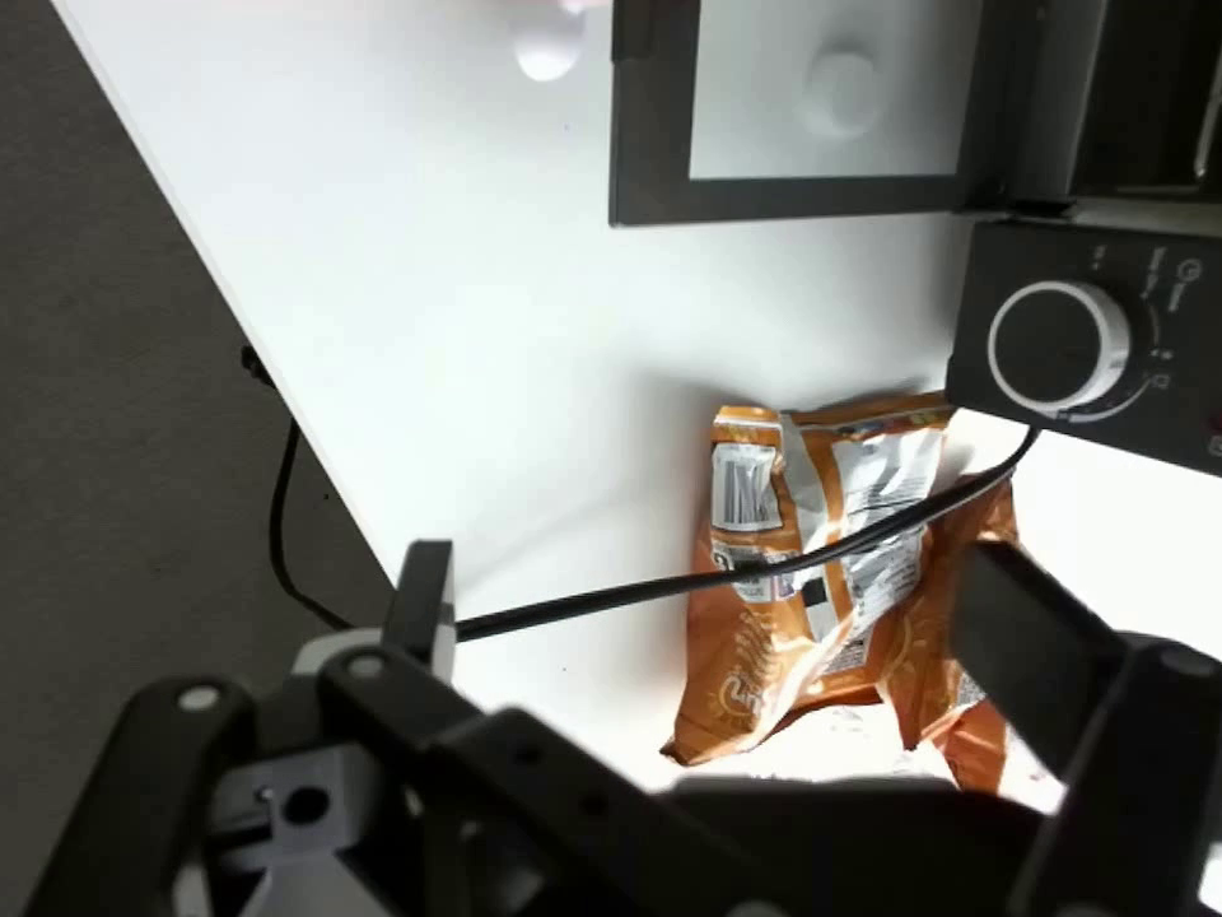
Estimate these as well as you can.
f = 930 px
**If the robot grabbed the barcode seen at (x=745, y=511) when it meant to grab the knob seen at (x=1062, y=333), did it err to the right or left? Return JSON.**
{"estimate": "left"}

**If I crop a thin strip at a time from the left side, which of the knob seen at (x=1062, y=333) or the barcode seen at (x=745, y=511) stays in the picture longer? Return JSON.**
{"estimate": "the knob"}

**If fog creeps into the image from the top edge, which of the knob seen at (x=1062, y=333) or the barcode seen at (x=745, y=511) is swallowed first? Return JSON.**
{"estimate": "the knob"}

